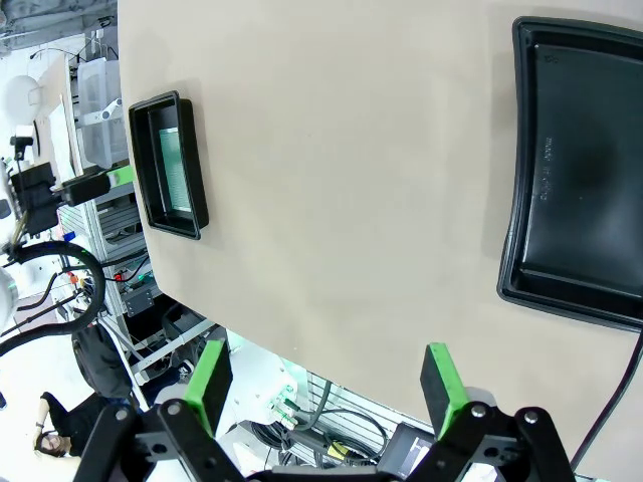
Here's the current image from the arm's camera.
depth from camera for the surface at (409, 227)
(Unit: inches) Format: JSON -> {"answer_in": 11.6}
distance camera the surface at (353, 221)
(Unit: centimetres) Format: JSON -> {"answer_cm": 32.5}
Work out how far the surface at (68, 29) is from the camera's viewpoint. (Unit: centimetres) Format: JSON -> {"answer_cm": 156.3}
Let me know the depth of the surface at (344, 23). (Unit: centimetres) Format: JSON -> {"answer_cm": 25.5}
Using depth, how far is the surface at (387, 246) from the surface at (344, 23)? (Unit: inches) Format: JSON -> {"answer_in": 7.7}
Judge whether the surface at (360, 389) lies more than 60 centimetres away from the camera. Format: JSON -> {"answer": false}
